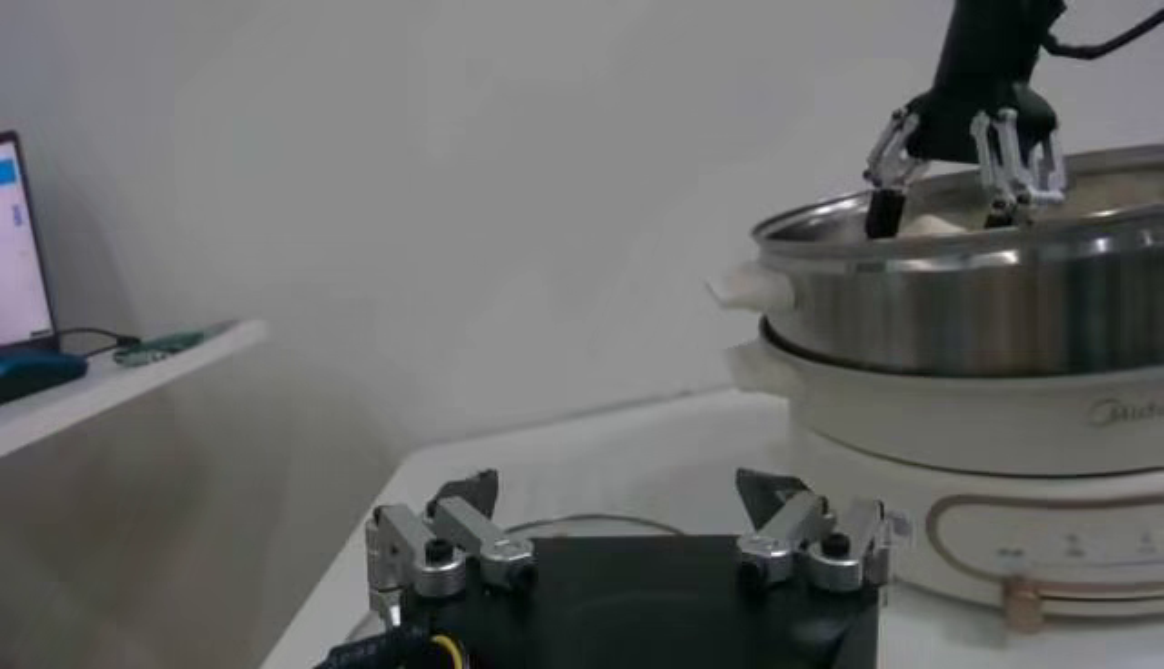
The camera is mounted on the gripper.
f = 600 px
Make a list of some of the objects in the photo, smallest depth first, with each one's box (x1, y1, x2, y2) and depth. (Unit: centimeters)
1. white electric cooker: [709, 147, 1164, 629], 28.9 cm
2. blue computer mouse: [0, 351, 89, 404], 45.1 cm
3. laptop: [0, 131, 56, 351], 66.0 cm

